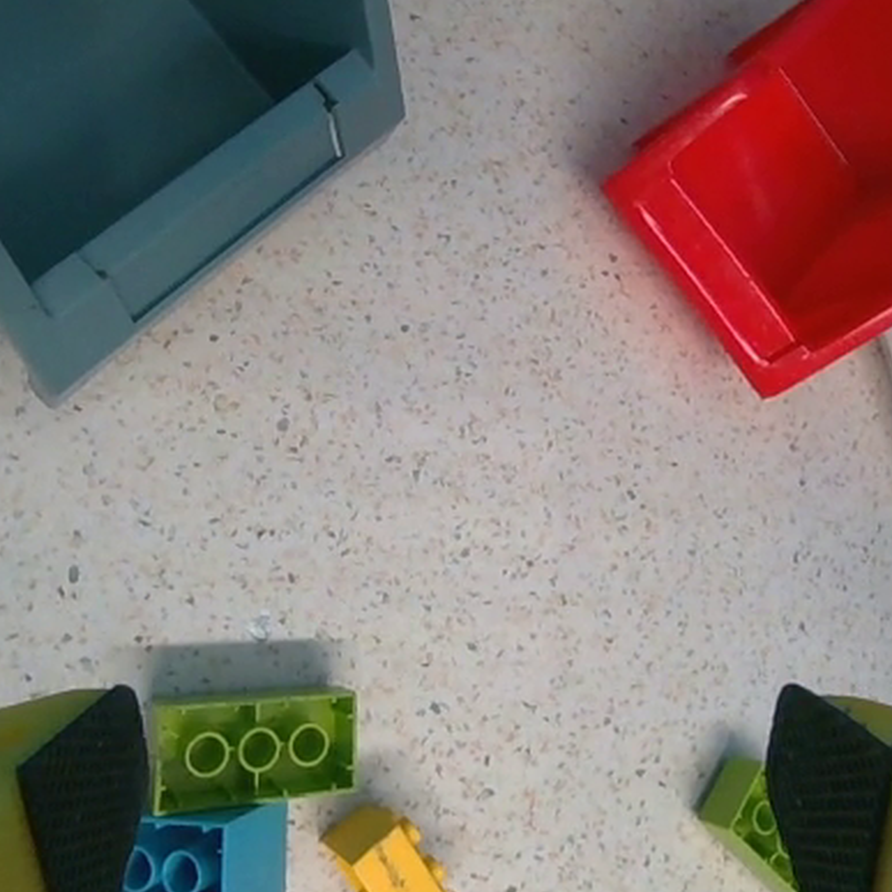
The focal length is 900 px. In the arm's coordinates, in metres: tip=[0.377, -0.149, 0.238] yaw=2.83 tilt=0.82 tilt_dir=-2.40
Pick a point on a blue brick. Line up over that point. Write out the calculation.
Blue brick: pixel (203, 872)
Going straight down, the gripper lands at: (135, 646)
Offset right in the picture ~ 0.019 m
Offset up in the picture ~ -0.062 m
Picture right, in the arm's axes = (cos(yaw), sin(yaw)) = (cos(2.83), sin(2.83)) = (-0.952, 0.307)
Picture up, in the arm's axes = (-sin(yaw), cos(yaw)) = (-0.307, -0.952)
Move = offset right * picture right + offset up * picture up = 0.019 * (-0.952, 0.307) + (-0.062) * (-0.307, -0.952) = (0.001, 0.065) m
New position = tip + move = (0.377, -0.149) + (0.001, 0.065) = (0.378, -0.084) m
Length of the move = sqrt(0.001**2 + 0.065**2) = 0.065 m
Lined up before the move (within 0.02 m)? 0.065 >= 0.02, so no
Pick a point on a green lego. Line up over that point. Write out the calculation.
Green lego: pixel (240, 750)
Going straight down, the gripper lands at: (135, 646)
Offset right in the picture ~ 0.030 m
Offset up in the picture ~ -0.031 m
Picture right, in the arm's axes = (cos(yaw), sin(yaw)) = (cos(2.83), sin(2.83)) = (-0.952, 0.307)
Picture up, in the arm's axes = (-sin(yaw), cos(yaw)) = (-0.307, -0.952)
Move = offset right * picture right + offset up * picture up = 0.030 * (-0.952, 0.307) + (-0.031) * (-0.307, -0.952) = (-0.019, 0.039) m
New position = tip + move = (0.377, -0.149) + (-0.019, 0.039) = (0.358, -0.110) m
Length of the move = sqrt((-0.019)**2 + 0.039**2) = 0.043 m
Lined up before the move (within 0.02 m)? 0.043 >= 0.02, so no
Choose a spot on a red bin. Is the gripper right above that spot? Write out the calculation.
Red bin: pixel (803, 201)
Going straight down, the gripper lands at: (135, 646)
Offset right in the picture ~ 0.310 m
Offset up in the picture ~ 0.219 m
Picture right, in the arm's axes = (cos(yaw), sin(yaw)) = (cos(2.83), sin(2.83)) = (-0.952, 0.307)
Picture up, in the arm's axes = (-sin(yaw), cos(yaw)) = (-0.307, -0.952)
Move = offset right * picture right + offset up * picture up = 0.310 * (-0.952, 0.307) + 0.219 * (-0.307, -0.952) = (-0.362, -0.113) m
New position = tip + move = (0.377, -0.149) + (-0.362, -0.113) = (0.015, -0.262) m
Length of the move = sqrt((-0.362)**2 + (-0.113)**2) = 0.379 m
Lined up (within 0.02 m)? 0.379 >= 0.02, so no
